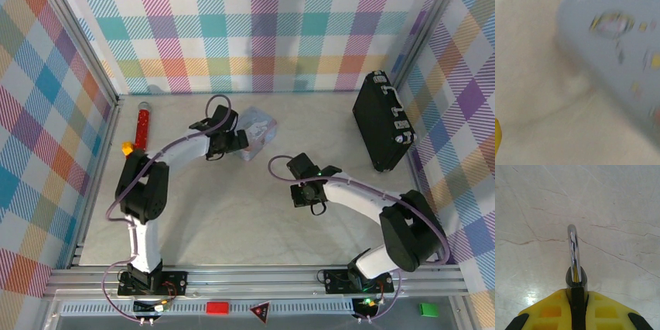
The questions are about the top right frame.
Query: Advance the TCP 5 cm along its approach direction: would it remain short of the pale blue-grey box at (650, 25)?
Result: nope
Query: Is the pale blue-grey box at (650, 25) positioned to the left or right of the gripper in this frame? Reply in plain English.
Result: My answer: right.
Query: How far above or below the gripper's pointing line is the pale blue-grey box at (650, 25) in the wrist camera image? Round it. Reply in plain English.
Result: 5 cm up.
